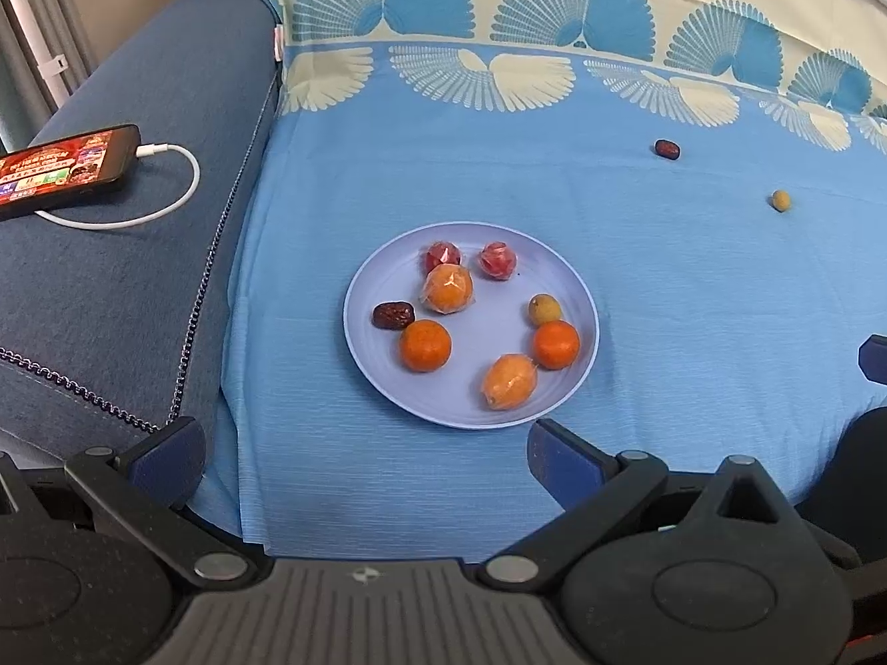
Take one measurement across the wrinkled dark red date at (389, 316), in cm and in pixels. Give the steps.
Actual size ≈ 3.4 cm
Edge pixels: (371, 316), (414, 316)
Size in the image = 414 - 371 = 43 px
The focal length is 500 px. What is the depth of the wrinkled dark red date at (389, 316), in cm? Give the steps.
Distance = focal length * actual size / size in the image = 500 * 3.4 / 43 = 39.5 cm
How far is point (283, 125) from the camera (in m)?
0.601
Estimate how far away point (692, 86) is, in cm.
62.5
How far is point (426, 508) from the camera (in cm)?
30.9
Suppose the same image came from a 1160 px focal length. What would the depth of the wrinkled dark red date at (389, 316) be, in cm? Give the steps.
Distance = focal length * actual size / size in the image = 1160 * 3.4 / 43 = 91.7 cm
